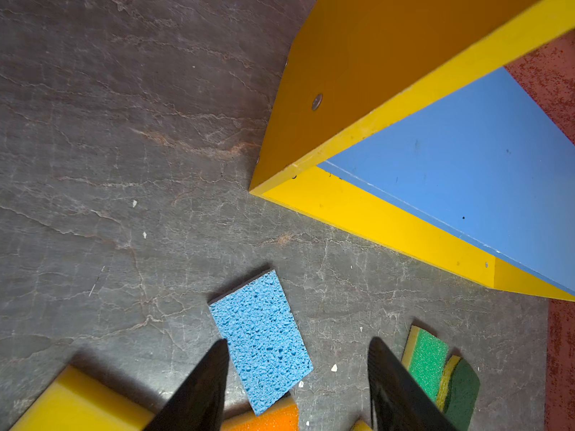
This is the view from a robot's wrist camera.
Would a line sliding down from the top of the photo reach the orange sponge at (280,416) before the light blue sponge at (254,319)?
no
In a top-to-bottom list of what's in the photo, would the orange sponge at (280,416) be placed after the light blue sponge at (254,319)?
yes
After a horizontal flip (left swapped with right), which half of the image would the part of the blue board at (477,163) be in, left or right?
left
